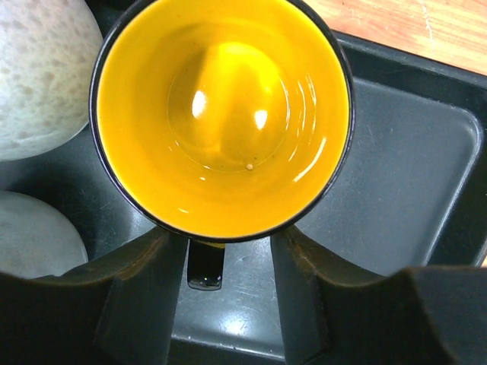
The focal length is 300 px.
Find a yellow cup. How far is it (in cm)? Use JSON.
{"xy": [222, 100], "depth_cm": 13.5}
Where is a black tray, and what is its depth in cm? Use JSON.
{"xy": [406, 201], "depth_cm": 19.7}
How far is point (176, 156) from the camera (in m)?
0.13
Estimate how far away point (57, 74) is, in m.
0.11
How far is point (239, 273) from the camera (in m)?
0.21
